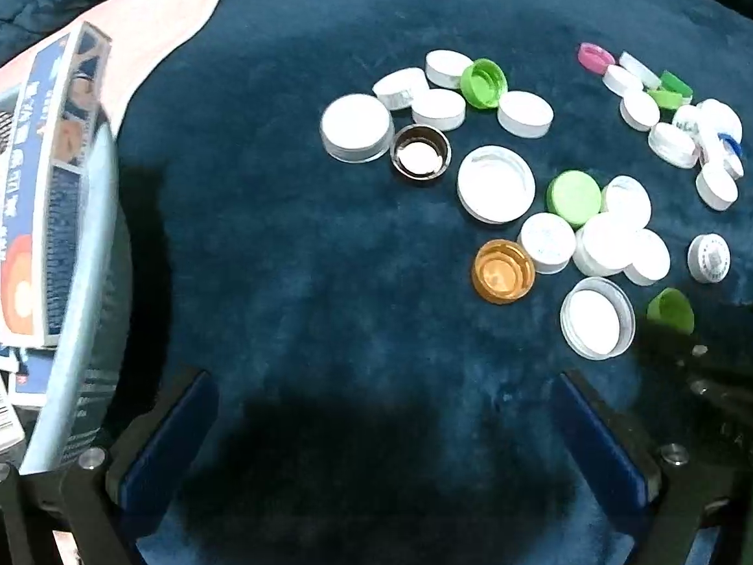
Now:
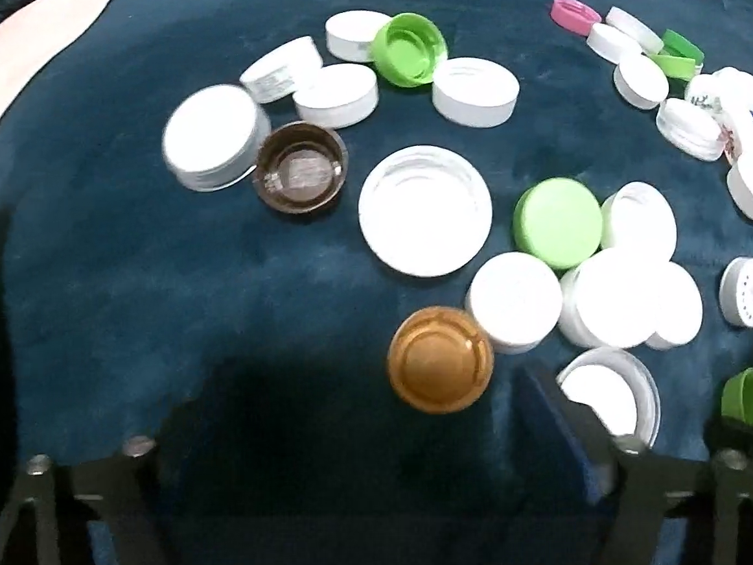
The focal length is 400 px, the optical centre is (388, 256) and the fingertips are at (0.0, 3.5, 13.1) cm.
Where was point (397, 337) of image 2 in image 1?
[477, 256]
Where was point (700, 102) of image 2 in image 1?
[682, 126]
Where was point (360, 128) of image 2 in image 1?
[454, 132]
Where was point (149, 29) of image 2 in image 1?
[266, 39]
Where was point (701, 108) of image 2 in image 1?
[683, 131]
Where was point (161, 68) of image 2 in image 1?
[292, 73]
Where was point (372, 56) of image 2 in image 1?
[460, 85]
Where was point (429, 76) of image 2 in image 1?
[496, 102]
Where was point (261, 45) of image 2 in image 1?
[375, 67]
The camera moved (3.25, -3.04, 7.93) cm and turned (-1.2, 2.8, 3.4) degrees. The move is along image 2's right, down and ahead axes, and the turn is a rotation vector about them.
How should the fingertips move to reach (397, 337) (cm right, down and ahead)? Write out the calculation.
Match in image 1: (477, 256)
Lens distortion: small
Without the rotation = (477, 256) rotated by (1.2, -2.8, -3.4) degrees = (456, 243)
Disparity in y = 243 − 337 = -94 px
Pixels from centre = 243 − 256 = -13 px
Depth = (focal length × move down − pixels from centre × move ahead) ÷ disparity = (400 × (-3.04) − (-13) × 7.93) ÷ (-94) = (-1216 − (-103.09)) ÷ (-94) = -1112.91 ÷ (-94) = 11.8 cm
Right of the camera = (x − centre x) × depth ÷ focal length = (397 − 388) × 11.8 ÷ 400 = 0.3 cm
Down from the camera = (y − centre y) × depth ÷ focal length = (337 − 256) × 11.8 ÷ 400 = 2.4 cm
From the fingertips = (right, down, depth) − fingertips = (0.3, 2.4, 11.8) − (0.0, 3.5, 13.1) = (0.3, -1.1, -1.3) cm
Between the fingers? maybe
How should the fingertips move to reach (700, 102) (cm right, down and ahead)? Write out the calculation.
Match in image 1: (682, 126)
Lens distortion: significant, but it mostly cancels in the depth
Without the rotation = (682, 126) rotated by (1.2, -2.8, -3.4) degrees = (647, 105)
Disparity in x = 647 − 700 = -53 px
Pixels from centre = 647 − 388 = 259 px
Depth = (focal length × move right − pixels from centre × move ahead) ÷ disparity = (400 × 3.25 − 259 × 7.93) ÷ (-53) = (1300 − 2053.87) ÷ (-53) = -753.87 ÷ (-53) = 14.2 cm
Right of the camera ≈ 15.5 cm
Down from the camera ≈ -7.6 cm
From the fingertips = (right, down, depth) − fingertips = (15.5, -7.6, 14.2) − (0.0, 3.5, 13.1) = (15.5, -11.1, 1.1) cm
Between the fingers? no
